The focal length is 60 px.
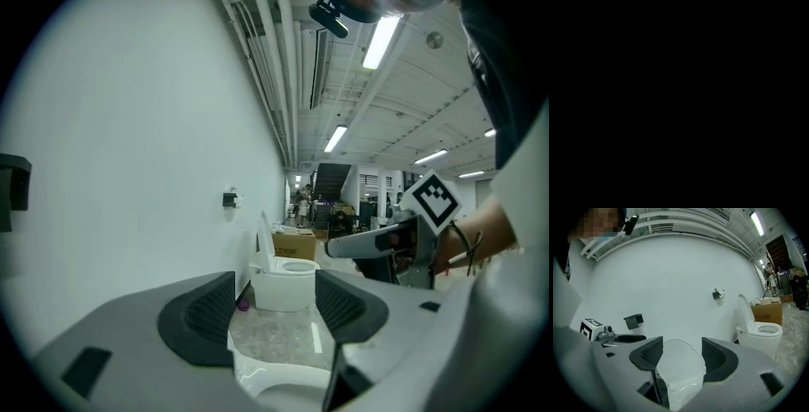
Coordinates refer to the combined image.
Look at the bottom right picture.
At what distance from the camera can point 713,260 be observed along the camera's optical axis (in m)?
0.909

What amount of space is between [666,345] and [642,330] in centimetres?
38.9

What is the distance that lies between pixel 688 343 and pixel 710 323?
508 millimetres

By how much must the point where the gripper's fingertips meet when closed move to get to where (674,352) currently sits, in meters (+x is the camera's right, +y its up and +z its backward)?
(-0.046, -0.280, -0.279)

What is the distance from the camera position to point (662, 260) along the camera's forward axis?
2.318ft

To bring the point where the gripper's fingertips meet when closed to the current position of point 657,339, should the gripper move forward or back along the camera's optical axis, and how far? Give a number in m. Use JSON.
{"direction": "back", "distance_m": 0.026}

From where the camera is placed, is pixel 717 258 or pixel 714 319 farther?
pixel 717 258

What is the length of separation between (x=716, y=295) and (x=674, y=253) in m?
0.898

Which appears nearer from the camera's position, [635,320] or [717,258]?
[635,320]

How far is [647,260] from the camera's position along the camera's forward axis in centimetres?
66.2

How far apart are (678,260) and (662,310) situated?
0.759 m

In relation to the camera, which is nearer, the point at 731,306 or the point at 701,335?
the point at 701,335

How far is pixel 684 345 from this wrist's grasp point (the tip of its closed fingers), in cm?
38.3

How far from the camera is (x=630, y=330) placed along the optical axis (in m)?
0.561

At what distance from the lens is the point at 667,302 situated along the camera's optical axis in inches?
26.68

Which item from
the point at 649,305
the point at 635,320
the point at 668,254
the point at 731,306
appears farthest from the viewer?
the point at 731,306

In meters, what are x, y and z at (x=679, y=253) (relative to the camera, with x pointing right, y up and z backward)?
(-0.026, 0.858, -0.774)

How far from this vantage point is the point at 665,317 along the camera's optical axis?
0.662 meters

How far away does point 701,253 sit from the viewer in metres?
0.867

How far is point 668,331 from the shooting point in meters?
0.654

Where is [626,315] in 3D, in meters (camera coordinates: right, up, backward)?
(-0.657, -0.096, -0.562)

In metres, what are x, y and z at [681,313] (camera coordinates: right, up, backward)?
(0.000, -0.062, -0.704)

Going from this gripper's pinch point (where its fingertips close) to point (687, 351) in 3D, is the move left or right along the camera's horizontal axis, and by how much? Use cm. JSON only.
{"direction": "right", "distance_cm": 5.5}

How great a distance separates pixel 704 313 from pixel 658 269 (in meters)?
0.852

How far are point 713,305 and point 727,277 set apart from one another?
29.12 inches

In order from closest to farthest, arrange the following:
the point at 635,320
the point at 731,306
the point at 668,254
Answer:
the point at 635,320
the point at 668,254
the point at 731,306

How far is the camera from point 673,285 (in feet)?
2.326
